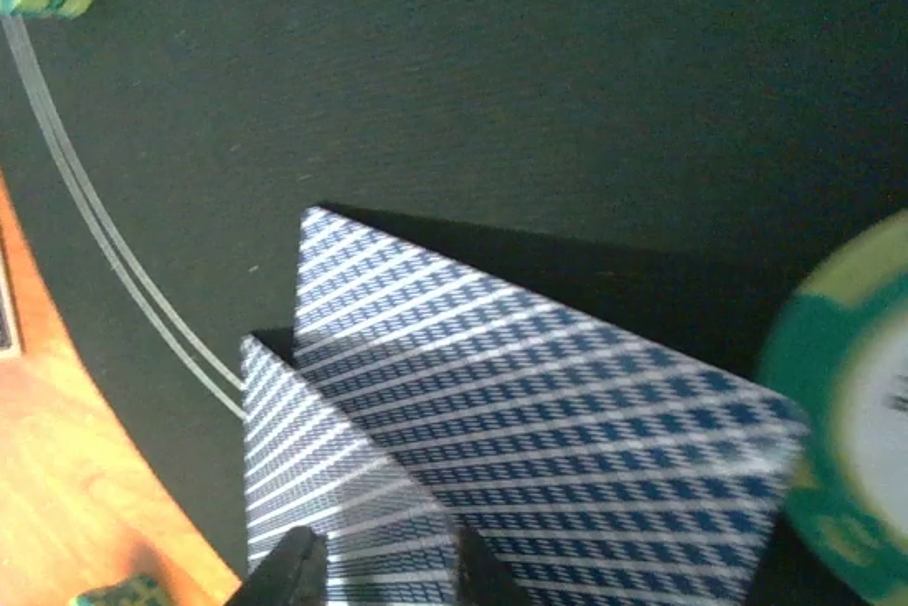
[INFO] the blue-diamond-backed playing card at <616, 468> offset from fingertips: Right by 2.6 centimeters, up by 2.6 centimeters and back by 1.0 centimeters
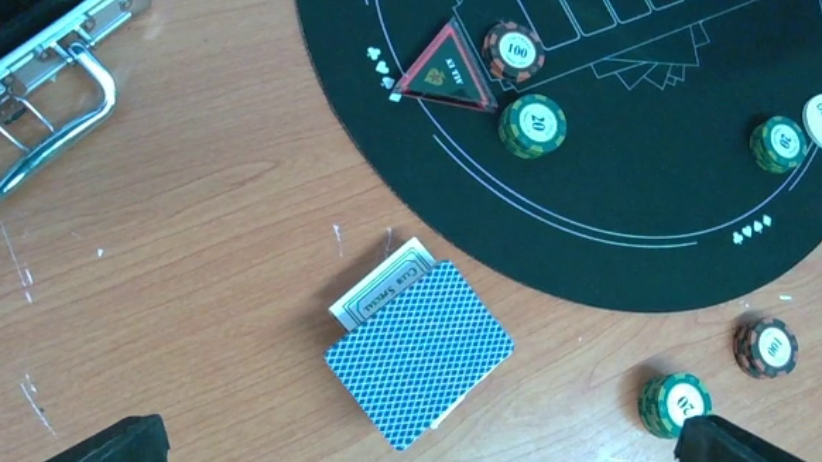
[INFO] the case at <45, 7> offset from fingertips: Left by 19.6 centimeters, up by 6.7 centimeters and forward by 23.8 centimeters
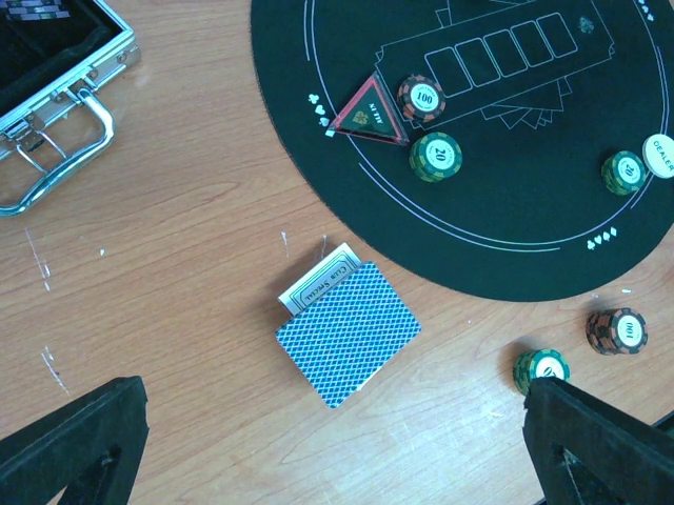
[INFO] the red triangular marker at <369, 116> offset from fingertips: Right by 2.8 centimeters, up by 3.1 centimeters and forward by 29.6 centimeters
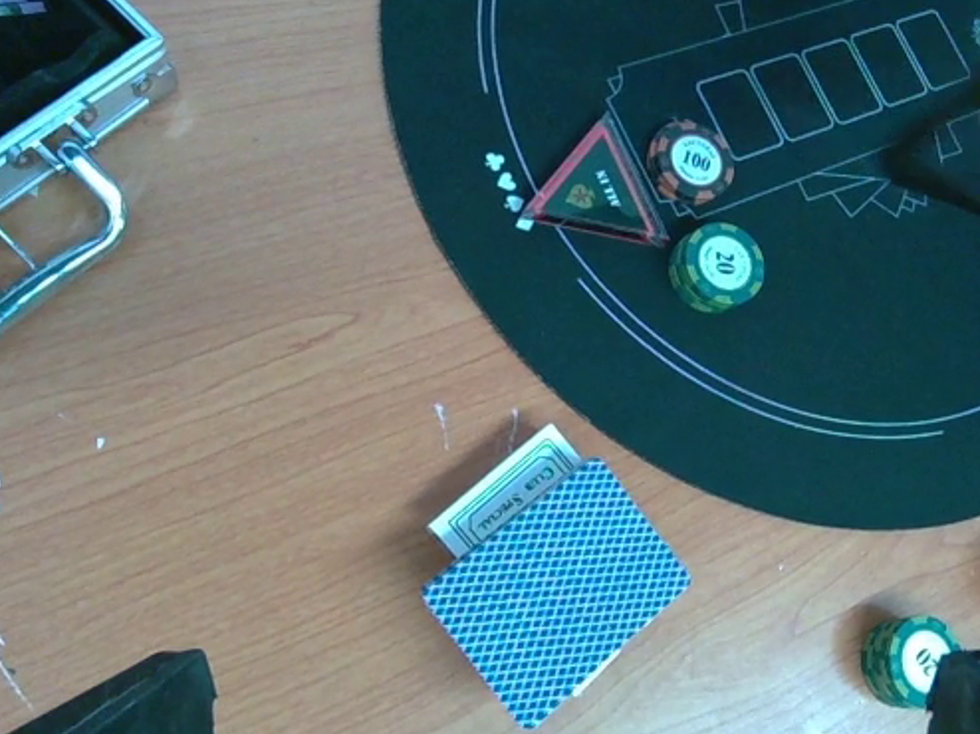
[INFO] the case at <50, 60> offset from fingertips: Left by 19.8 centimeters, up by 7.3 centimeters and forward by 24.8 centimeters
